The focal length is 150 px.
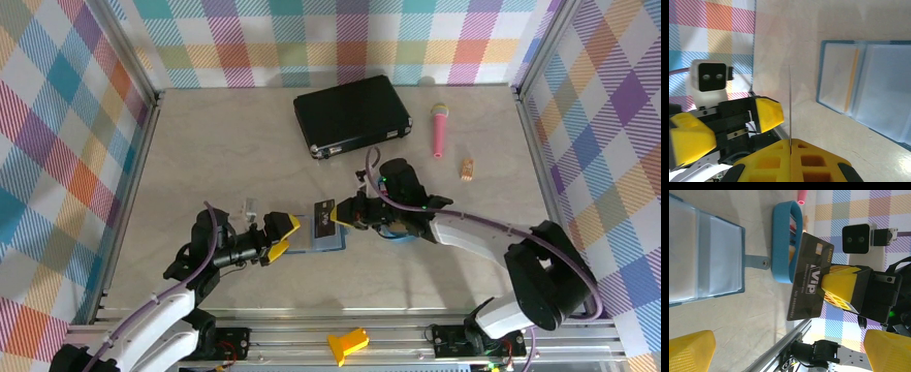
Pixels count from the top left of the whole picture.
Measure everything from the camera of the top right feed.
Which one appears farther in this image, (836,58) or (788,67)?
(788,67)

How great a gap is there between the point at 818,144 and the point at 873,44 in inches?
7.51

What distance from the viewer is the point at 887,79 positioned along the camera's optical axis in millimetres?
155

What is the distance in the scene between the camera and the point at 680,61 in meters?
0.540

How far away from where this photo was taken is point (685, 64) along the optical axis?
1.809ft

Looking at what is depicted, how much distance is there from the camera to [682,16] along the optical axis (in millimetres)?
501

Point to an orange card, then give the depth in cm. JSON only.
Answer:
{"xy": [851, 79], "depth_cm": 19.2}

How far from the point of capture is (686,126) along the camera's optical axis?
0.143m

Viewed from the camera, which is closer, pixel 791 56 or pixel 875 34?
pixel 875 34

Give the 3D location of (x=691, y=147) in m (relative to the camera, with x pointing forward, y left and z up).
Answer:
(0.132, 0.087, -0.050)

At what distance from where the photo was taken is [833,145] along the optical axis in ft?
0.793

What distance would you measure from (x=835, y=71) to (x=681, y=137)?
0.644 feet

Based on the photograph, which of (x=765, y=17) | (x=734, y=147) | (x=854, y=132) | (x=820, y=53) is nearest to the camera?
(x=854, y=132)

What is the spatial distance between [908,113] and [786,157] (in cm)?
13.7

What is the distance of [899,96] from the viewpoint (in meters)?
0.146

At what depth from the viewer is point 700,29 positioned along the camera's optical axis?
53.7 cm

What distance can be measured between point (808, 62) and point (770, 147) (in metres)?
0.229

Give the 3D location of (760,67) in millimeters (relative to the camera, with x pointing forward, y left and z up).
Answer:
(537, 101, 84)
